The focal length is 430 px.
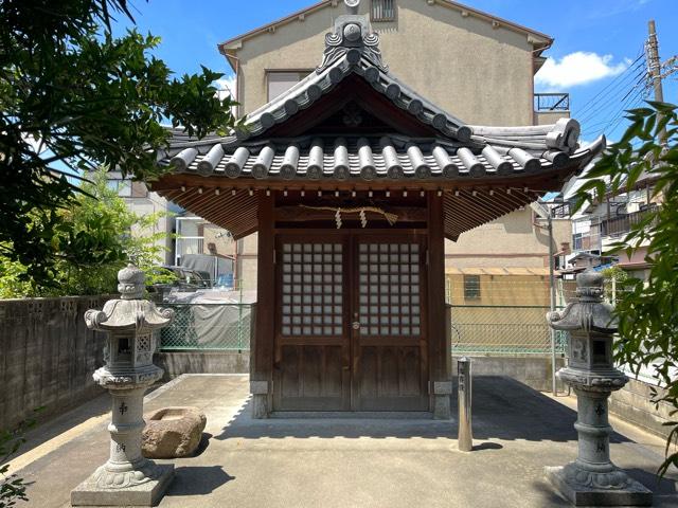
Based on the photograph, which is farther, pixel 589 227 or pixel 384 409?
pixel 589 227

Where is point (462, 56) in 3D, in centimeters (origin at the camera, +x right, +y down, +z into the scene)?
(539, -863, 1892)

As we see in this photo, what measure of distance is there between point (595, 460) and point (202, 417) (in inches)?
179

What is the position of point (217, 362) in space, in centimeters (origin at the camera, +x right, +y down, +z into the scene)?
(-325, 291, 1160)

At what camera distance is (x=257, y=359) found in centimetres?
653

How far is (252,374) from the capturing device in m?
6.52

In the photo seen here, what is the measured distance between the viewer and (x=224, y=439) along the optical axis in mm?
5773

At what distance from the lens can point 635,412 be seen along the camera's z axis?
8.43m

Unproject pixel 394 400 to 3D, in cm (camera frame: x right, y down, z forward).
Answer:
(86, 226, 666)

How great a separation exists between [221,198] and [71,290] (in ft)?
21.8

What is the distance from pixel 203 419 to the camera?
5648 millimetres

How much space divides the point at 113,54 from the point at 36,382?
8.71 meters

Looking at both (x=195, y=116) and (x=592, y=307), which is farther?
(x=592, y=307)

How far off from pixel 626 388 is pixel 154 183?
31.1 ft

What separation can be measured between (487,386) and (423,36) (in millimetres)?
15822

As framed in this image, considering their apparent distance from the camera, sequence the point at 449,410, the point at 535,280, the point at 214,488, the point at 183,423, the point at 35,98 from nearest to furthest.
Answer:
the point at 35,98 < the point at 214,488 < the point at 183,423 < the point at 449,410 < the point at 535,280

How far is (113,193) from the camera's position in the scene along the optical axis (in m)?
13.4

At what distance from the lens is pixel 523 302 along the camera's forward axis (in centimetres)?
1516

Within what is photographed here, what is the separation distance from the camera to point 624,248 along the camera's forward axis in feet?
5.91

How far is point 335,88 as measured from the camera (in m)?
6.55

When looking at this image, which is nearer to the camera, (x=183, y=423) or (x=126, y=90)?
(x=126, y=90)

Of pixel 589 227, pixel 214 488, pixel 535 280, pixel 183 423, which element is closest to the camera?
pixel 214 488

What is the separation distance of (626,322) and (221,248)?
18500mm
